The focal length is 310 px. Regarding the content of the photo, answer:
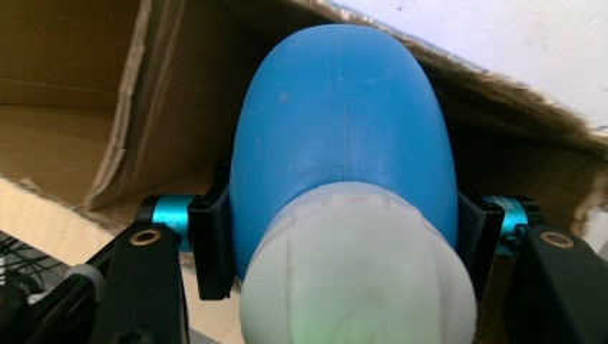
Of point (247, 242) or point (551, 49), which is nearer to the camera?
point (247, 242)

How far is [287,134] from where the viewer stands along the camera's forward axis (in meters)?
0.077

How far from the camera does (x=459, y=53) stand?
0.234 meters

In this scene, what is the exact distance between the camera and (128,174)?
0.416 ft

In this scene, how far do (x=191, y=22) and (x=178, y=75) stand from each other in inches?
0.85

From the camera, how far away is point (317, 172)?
0.240 ft

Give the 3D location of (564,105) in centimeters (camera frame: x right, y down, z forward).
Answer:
(19.3, -4.9, 22.9)

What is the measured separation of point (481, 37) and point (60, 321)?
0.912ft

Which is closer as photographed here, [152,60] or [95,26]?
[152,60]

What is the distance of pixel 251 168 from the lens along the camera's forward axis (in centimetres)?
8.1

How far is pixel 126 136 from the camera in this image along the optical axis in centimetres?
11.5

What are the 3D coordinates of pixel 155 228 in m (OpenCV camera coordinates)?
(-0.036, 0.014, 0.076)

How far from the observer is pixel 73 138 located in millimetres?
164

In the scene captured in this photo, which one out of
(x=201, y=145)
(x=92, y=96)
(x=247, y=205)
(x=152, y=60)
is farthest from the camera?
(x=92, y=96)

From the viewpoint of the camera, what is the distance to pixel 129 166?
0.125m

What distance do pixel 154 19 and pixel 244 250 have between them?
82 mm

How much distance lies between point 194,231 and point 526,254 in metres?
0.080

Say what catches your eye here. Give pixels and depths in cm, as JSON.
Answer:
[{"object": "blue bottle", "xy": [344, 136], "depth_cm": 7.4}]
